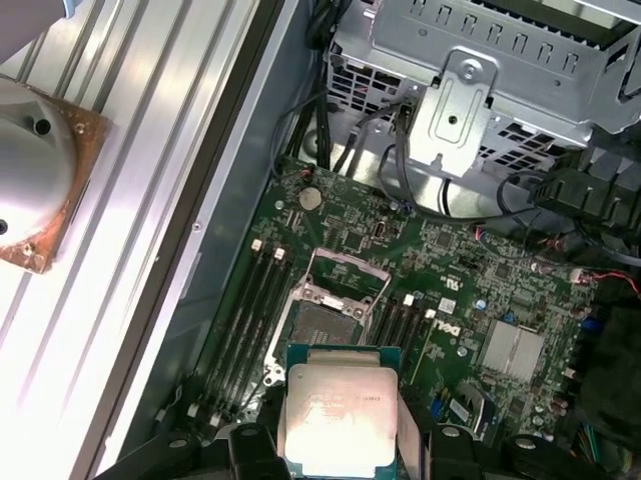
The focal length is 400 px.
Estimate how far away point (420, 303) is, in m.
0.335
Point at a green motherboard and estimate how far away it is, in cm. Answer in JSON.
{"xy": [484, 325], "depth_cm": 34.6}
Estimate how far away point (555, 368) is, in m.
0.344
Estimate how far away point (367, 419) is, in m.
0.145
